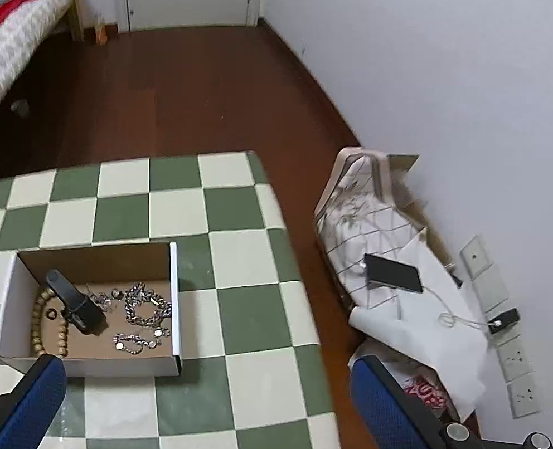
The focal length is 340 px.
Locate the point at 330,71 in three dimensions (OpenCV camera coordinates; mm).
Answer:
(257, -656, 1373)

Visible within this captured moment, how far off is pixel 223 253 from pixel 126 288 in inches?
4.84

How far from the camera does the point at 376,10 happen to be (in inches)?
37.95

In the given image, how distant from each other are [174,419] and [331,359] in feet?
1.92

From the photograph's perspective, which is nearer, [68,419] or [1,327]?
[1,327]

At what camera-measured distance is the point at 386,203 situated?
0.89 m

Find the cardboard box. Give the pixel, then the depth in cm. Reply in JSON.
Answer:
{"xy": [93, 365], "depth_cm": 25.2}

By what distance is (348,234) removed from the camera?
776 mm

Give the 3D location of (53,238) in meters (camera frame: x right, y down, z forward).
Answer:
(-0.284, 0.013, 0.376)

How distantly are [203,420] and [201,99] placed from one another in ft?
4.41

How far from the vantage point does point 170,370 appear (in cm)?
29.2

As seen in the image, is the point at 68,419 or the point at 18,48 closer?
the point at 68,419

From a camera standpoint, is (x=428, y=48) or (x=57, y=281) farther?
(x=428, y=48)

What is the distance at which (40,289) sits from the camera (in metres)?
0.33

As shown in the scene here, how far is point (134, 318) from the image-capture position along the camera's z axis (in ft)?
1.09

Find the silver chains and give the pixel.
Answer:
(146, 308)

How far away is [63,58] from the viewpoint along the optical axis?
1.56 meters

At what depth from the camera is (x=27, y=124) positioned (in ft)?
3.76

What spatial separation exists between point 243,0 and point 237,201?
2.06m
